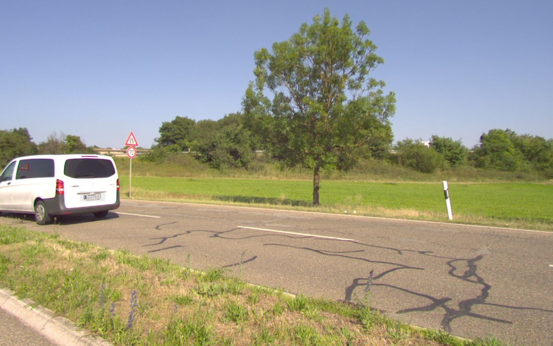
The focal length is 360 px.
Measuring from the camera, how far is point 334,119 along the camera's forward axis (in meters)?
13.4

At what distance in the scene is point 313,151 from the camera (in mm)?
13385

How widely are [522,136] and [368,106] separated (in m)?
83.2

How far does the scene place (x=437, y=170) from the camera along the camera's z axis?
6530 centimetres

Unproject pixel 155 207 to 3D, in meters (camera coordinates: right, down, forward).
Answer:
(-4.52, 1.27, 13.25)

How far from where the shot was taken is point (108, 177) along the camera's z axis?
880 centimetres

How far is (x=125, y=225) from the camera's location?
364 inches

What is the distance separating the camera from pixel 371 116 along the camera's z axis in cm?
1358

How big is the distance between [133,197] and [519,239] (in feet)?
28.8

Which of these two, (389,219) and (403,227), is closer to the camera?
(403,227)

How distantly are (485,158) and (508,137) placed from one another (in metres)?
7.54

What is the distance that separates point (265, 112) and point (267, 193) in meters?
12.8

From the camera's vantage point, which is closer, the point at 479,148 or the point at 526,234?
the point at 526,234

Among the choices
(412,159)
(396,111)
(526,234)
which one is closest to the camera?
(526,234)

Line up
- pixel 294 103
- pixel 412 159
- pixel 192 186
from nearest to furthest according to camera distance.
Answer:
1. pixel 294 103
2. pixel 192 186
3. pixel 412 159

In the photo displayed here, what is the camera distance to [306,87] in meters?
16.9

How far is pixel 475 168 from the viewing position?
6754 cm

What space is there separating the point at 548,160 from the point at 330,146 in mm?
76563

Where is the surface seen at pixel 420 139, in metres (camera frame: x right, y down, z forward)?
(25.19, -5.73, 65.81)

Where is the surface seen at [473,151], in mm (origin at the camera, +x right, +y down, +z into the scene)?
(42274, -4493, 81637)

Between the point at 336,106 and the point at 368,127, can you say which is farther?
the point at 336,106

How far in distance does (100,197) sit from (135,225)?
3.67 feet

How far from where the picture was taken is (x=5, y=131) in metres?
70.2
